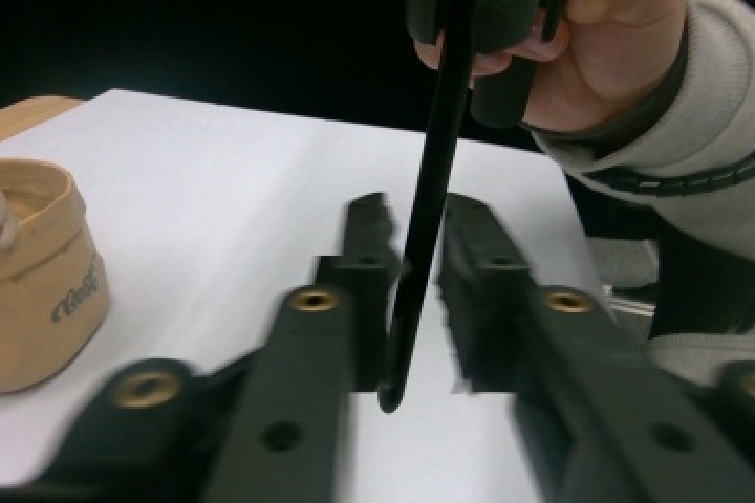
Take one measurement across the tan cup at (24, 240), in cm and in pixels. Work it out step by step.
True size ≈ 10.7 cm
Edge pixels: (24, 160), (24, 388)
Size in pixels = 388 − 160 = 228 px
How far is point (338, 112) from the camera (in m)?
0.794
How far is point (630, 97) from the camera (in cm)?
20.1
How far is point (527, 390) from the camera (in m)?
0.079
